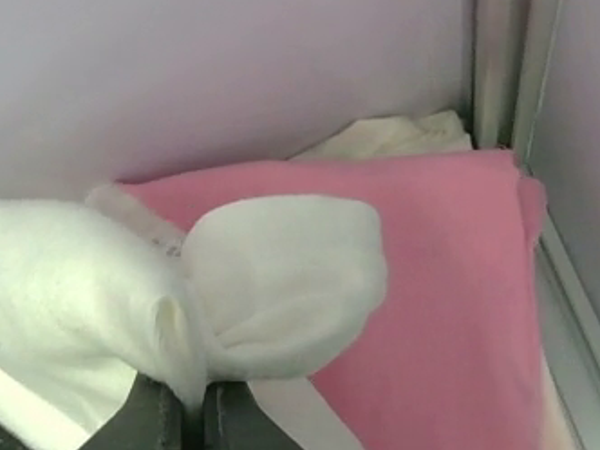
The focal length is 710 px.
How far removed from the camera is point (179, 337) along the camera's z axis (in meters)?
0.115

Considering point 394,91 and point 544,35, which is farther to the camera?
point 394,91

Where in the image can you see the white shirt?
[51, 300]

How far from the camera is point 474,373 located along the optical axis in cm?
33.0

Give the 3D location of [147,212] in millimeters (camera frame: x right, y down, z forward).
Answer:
(-82, -7, 373)

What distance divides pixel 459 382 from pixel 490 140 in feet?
0.491

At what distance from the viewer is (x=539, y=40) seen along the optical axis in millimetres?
328

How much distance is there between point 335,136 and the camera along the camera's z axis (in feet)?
1.360

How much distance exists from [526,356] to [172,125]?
19.9cm

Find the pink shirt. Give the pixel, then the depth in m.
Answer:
(414, 318), 0.342 m

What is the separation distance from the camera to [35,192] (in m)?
0.366

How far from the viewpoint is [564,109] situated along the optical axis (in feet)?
1.158

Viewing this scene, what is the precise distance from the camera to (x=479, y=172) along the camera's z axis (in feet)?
1.166

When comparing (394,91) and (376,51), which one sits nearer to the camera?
(376,51)

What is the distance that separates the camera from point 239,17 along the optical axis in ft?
0.958

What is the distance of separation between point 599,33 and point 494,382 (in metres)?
0.150

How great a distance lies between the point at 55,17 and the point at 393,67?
0.576 feet

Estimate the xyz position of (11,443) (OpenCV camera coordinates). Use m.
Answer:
(-0.184, 0.140, 0.426)
